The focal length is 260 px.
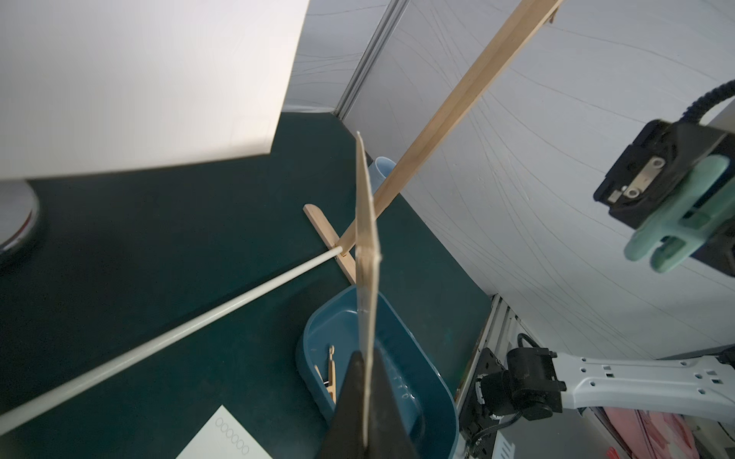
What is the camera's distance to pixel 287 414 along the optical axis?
320 millimetres

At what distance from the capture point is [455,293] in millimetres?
638

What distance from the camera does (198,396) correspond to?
0.287 meters

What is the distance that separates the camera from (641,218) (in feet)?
0.668

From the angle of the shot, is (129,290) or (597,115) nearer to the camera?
(129,290)

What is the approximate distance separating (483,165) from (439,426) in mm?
552

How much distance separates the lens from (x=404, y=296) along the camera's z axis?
53.9 centimetres

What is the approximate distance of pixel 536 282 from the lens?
2.204ft

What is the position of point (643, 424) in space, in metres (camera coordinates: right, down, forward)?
(0.702, 0.476, 0.644)

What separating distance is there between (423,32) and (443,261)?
567 mm

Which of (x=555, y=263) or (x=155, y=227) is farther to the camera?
(x=555, y=263)

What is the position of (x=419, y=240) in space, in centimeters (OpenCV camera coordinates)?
(14.7, 4.3, 68.6)

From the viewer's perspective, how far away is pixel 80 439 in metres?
0.229

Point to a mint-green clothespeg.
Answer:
[672, 235]

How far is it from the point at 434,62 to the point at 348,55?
0.233m

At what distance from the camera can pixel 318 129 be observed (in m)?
0.725

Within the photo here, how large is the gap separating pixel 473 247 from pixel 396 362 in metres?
0.444

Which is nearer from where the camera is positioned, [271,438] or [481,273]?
[271,438]
